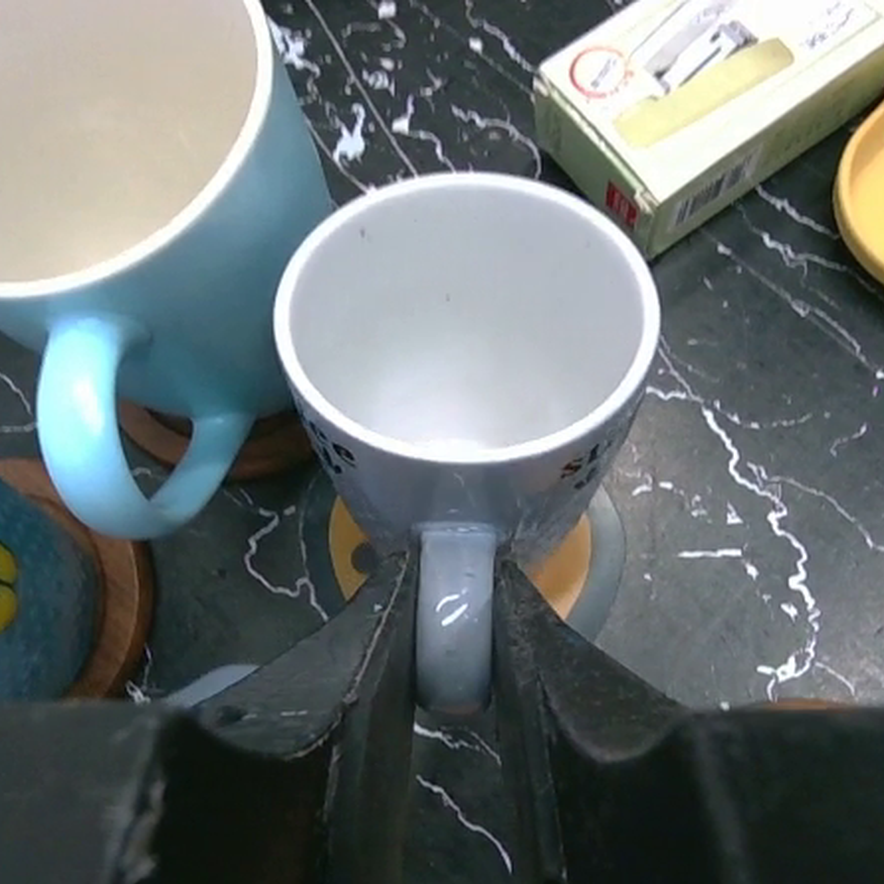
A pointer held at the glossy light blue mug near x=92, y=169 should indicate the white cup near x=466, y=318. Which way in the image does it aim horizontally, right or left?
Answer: right
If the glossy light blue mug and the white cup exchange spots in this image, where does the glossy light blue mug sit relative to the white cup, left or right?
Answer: right
